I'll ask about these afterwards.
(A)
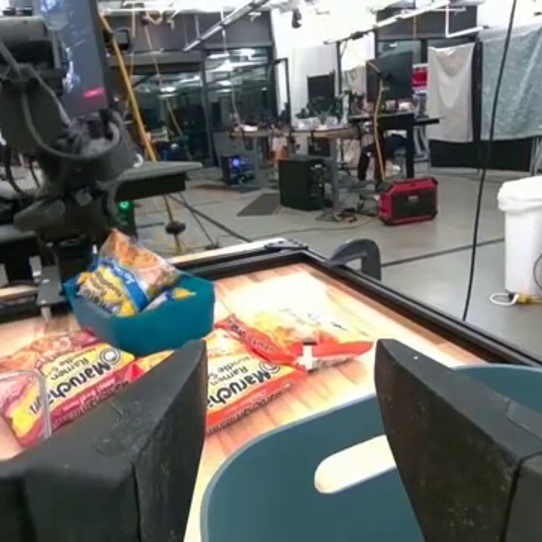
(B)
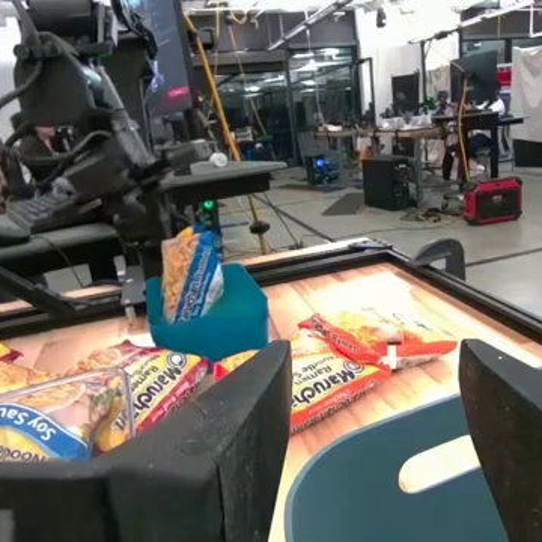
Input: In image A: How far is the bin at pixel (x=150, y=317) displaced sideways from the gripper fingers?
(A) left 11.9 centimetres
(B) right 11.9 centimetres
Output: A
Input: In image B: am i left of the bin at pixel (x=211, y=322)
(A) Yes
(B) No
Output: B
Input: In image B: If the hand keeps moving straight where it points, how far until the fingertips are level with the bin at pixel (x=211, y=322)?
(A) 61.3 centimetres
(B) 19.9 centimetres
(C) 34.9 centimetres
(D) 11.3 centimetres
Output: C
